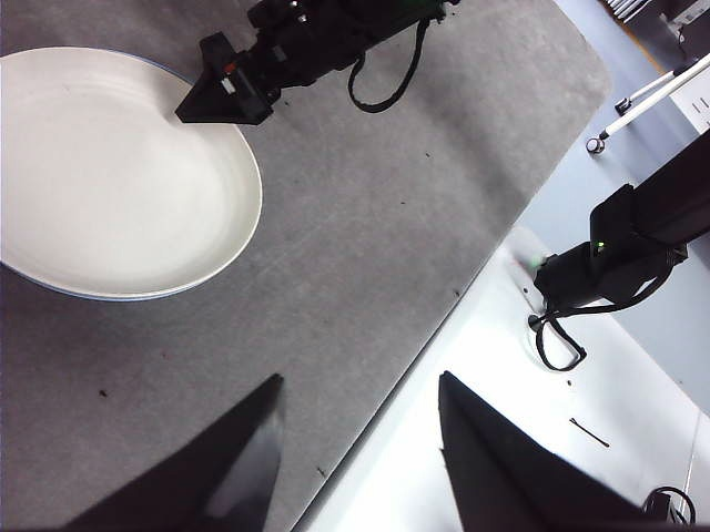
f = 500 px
fingers to the white plate at [111, 178] forward along the gripper's pointing direction: 0.244 m.
left or right from the jaws to the white plate at [111, 178]: Left.
the white plate at [111, 178] up/down from approach axis (gripper frame): Up 0.005 m.
